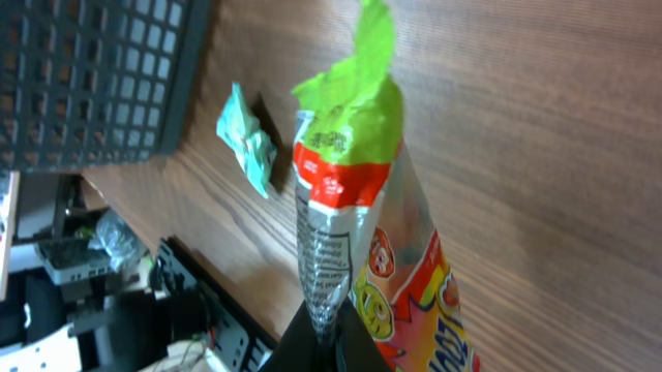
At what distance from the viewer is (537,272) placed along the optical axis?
0.26 meters

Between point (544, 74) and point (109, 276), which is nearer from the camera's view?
point (544, 74)

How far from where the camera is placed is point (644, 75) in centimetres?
22.1

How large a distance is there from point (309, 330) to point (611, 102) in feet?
0.89

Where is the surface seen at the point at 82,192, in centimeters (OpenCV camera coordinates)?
(-147.3, 4.8, 199.3)

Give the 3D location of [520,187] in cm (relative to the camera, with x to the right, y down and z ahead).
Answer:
(15.2, 0.2, 26.3)

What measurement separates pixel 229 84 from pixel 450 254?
35.7cm

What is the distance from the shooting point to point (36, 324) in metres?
2.03

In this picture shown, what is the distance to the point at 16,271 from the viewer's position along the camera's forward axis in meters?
2.02

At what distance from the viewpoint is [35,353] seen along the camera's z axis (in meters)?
0.34

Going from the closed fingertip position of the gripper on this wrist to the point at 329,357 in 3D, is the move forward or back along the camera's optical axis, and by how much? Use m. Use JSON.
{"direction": "back", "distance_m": 0.021}

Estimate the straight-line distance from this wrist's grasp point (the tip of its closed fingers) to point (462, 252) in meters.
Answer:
0.23

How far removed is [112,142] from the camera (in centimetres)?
45.1

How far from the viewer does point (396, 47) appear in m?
0.32

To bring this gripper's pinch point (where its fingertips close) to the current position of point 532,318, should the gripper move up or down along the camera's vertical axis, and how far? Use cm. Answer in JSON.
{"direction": "down", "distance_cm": 7.0}

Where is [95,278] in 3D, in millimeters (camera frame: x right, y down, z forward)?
(-1540, 622, 2203)

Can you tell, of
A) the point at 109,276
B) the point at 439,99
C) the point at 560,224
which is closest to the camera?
the point at 560,224

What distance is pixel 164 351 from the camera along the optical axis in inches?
14.49

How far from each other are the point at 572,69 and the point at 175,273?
527 mm

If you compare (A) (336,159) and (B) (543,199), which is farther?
(B) (543,199)

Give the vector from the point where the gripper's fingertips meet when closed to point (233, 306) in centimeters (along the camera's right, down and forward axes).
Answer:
(-12.6, 12.8, 35.2)

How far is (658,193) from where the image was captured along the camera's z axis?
218 mm

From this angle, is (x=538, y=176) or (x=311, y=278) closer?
(x=311, y=278)

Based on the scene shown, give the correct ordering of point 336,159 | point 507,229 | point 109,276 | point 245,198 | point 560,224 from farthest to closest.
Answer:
point 109,276
point 245,198
point 507,229
point 560,224
point 336,159

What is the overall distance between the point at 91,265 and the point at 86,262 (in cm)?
3.2

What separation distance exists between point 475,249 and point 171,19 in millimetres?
466
